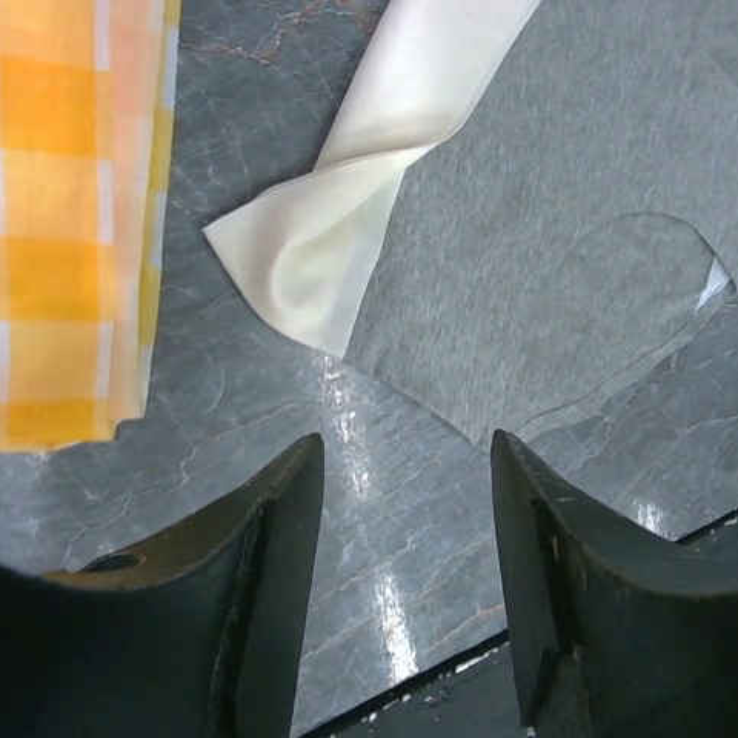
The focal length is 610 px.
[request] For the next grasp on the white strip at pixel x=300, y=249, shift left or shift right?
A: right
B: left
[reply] B
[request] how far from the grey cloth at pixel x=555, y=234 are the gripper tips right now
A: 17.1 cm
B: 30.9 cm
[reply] A
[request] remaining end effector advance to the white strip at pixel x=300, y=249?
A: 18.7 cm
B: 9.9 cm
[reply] B
